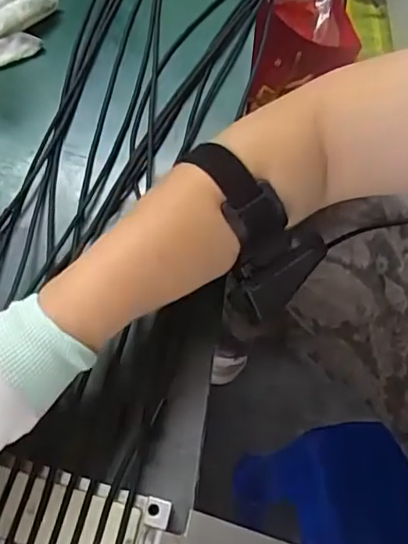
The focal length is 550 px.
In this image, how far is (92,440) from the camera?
0.353 metres

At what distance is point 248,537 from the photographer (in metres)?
0.335

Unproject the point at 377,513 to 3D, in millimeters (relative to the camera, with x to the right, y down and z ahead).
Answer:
(187, 260, 647)

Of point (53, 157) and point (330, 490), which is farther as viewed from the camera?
point (330, 490)

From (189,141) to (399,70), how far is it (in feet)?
0.608

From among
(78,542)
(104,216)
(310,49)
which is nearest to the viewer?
(78,542)

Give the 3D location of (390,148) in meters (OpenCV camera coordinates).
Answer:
(0.113, -0.076, 0.334)

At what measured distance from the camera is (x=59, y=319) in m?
0.288

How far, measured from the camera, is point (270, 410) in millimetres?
991

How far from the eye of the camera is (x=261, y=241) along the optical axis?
347mm

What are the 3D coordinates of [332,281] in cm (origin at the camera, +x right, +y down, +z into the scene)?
(9.6, 0.6, 42.2)

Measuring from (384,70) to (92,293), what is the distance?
21.9cm

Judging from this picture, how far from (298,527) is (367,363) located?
30.8 cm

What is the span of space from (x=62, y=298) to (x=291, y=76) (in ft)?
1.936

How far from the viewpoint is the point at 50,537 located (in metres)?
0.323

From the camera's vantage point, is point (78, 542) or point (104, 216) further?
point (104, 216)

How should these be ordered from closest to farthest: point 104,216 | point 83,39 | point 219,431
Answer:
point 104,216, point 83,39, point 219,431

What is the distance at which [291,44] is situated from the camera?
71.7 cm

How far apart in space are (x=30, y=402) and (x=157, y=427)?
10.2cm

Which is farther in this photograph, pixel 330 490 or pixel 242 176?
pixel 330 490

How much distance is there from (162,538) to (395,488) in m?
0.410

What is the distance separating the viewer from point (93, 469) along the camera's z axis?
0.351 m

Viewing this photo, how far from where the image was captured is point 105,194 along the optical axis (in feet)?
1.427
